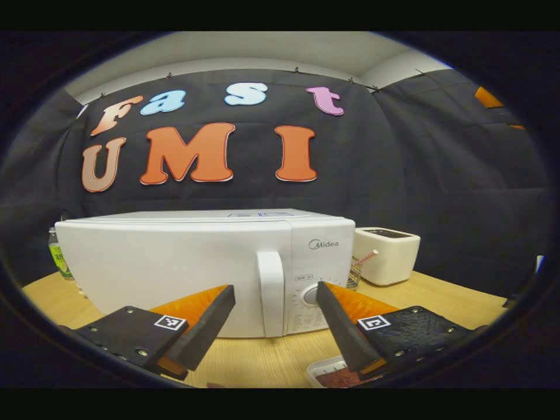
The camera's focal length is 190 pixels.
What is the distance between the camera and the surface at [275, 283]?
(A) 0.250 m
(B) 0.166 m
(B) 0.166 m
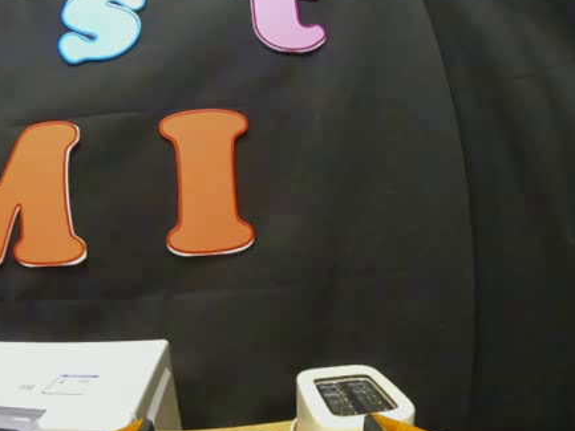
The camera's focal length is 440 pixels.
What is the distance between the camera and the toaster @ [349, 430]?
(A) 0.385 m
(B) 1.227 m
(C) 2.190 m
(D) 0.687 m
(A) 0.385 m
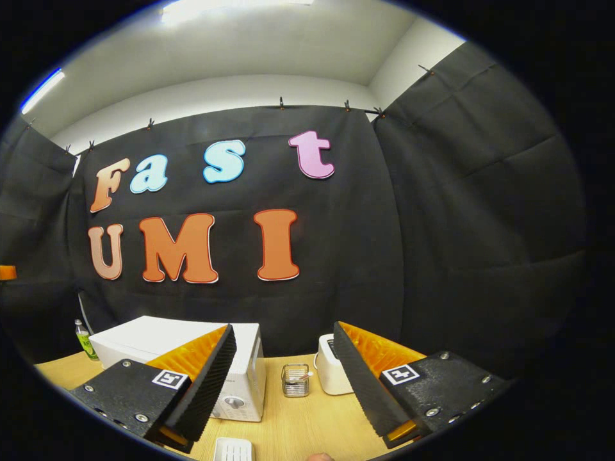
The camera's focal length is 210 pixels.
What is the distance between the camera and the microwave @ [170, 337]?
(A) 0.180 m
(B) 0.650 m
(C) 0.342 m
(C) 0.342 m
